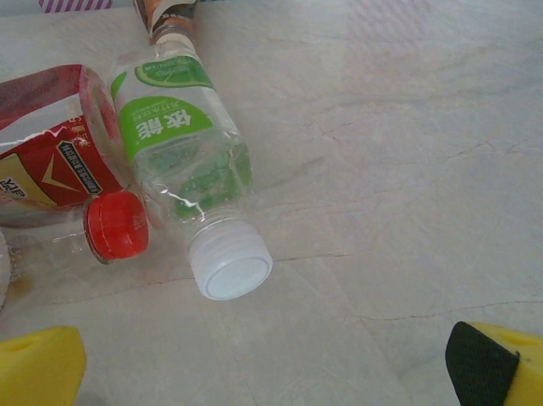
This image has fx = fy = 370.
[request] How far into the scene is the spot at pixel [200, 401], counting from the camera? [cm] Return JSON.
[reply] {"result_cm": 14.7}
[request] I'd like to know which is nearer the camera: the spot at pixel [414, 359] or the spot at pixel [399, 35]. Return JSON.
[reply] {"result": "spot at pixel [414, 359]"}
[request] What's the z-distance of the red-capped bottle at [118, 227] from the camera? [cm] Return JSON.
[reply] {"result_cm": 15.4}
